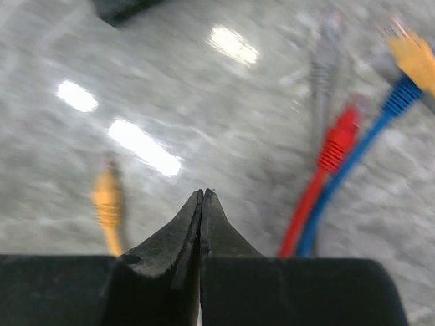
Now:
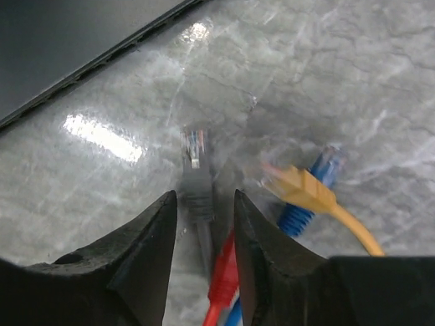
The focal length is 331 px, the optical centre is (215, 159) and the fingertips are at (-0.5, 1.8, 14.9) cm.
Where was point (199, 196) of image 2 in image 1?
[323, 66]
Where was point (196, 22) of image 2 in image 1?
out of view
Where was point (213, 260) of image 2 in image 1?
[325, 129]
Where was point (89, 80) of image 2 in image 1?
out of view
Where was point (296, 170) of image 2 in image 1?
[416, 35]
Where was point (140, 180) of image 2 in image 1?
[266, 58]
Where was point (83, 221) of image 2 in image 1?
[210, 90]
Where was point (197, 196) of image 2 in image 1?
[321, 66]
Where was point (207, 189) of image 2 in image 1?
[331, 62]
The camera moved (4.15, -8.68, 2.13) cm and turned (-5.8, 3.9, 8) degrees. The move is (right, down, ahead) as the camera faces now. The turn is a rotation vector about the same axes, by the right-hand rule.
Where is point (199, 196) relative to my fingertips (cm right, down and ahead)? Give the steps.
Same point in image 1: (323, 66)
Lens distortion: small
With the camera's turn undone = (323, 66) rotated by (5.8, -3.9, -8) degrees = (286, 18)
Parallax in y = 18 - 196 = -178 px
Pixels from centre = 18 - 159 = -141 px
Depth = (focal length * move down - pixels from centre * move ahead) / parallax = (331 * (-8.68) - (-141) * 2.13) / (-178) = (-2873.08 - (-300.33)) / (-178) = -2572.75 / (-178) = 14.5 cm
Right of the camera = (x - centre x) * depth / focal length = (199 - 215) * 14.5 / 331 = -0.7 cm
Down from the camera = (y - centre y) * depth / focal length = (196 - 159) * 14.5 / 331 = 1.6 cm
From the fingertips = (right, down, depth) - fingertips = (-0.7, 1.6, 14.5) - (-0.5, 1.8, 14.9) = (-0.2, -0.2, -0.4) cm
If I closed now, would that point be between the fingertips? yes
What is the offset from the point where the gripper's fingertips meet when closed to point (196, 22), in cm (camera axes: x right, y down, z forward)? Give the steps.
Same point in image 1: out of view, so can't triangulate
Depth by eye ≈ 13.8 cm
Right of the camera = (x - centre x) * depth / focal length = (196 - 215) * 13.8 / 331 = -0.8 cm
Down from the camera = (y - centre y) * depth / focal length = (22 - 159) * 13.8 / 331 = -5.7 cm
From the fingertips = (right, down, depth) - fingertips = (-0.8, -5.7, 13.8) - (-0.5, 1.8, 14.9) = (-0.3, -7.5, -1.1) cm
If I closed now, would that point be between the fingertips? no
